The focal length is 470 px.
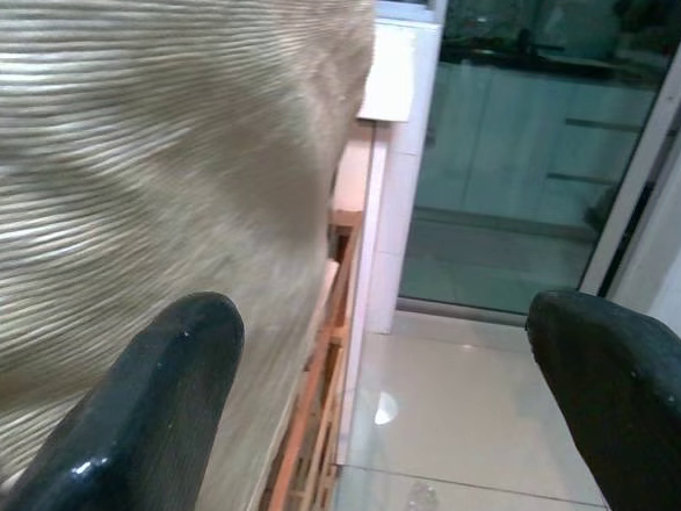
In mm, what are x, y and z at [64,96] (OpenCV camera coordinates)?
(-50, -29, 86)

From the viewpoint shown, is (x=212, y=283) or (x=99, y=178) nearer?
(x=99, y=178)

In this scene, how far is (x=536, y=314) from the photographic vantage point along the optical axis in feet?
0.321

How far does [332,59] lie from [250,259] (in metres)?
0.128

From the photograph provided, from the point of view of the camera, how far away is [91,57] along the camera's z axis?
8.8cm

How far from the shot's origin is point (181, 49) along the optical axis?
108mm

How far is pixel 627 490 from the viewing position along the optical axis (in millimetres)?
69

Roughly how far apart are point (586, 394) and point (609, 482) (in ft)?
0.044

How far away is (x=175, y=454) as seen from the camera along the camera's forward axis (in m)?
0.067

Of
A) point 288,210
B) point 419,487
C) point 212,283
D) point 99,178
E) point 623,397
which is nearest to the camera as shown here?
point 623,397

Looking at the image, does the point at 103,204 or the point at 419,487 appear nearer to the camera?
the point at 103,204

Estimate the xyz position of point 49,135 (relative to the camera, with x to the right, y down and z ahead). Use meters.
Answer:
(-0.052, -0.021, 0.085)

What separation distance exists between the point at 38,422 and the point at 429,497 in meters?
0.991

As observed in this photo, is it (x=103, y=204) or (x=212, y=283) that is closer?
(x=103, y=204)

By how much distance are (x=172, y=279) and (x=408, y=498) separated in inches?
38.10

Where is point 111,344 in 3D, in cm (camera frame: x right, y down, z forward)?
(-5.2, 2.0, 10.9)

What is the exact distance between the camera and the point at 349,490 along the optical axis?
949mm

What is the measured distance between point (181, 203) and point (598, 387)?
0.338 feet

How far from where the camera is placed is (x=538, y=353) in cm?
9.8

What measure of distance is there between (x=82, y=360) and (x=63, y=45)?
0.063 m

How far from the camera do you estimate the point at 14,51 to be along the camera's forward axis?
79 millimetres

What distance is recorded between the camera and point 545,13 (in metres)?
1.037

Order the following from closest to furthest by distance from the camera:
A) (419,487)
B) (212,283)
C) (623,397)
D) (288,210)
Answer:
(623,397)
(212,283)
(288,210)
(419,487)
